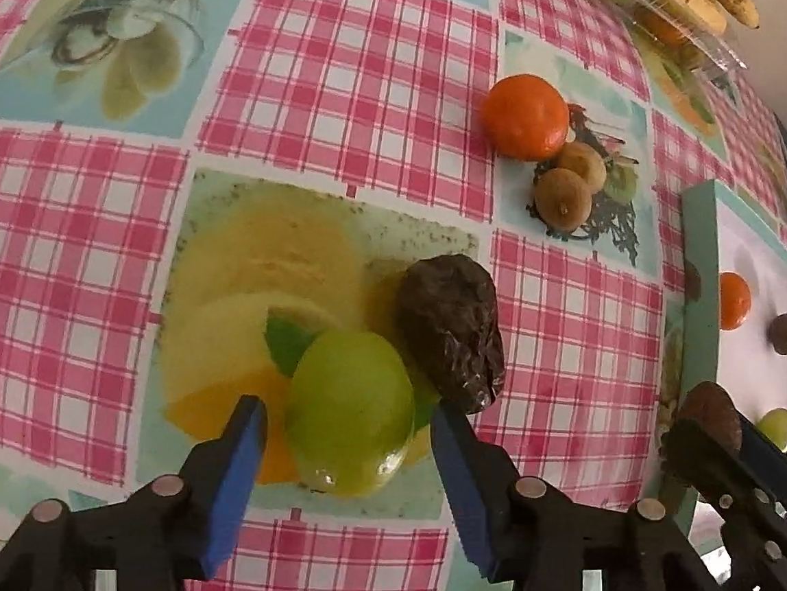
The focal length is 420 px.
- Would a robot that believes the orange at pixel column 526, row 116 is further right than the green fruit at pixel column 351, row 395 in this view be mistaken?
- No
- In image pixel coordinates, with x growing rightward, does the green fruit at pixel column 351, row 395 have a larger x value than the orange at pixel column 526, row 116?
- No
